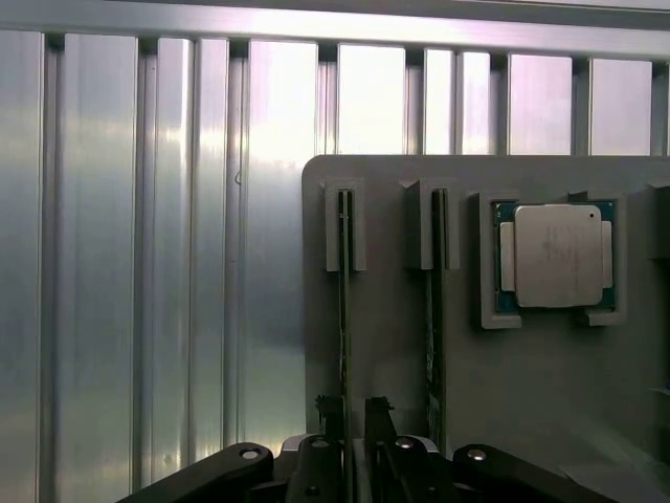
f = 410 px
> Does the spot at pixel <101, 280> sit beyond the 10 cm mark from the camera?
yep
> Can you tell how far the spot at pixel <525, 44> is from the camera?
19.2 cm
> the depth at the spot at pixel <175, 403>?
18.3 cm
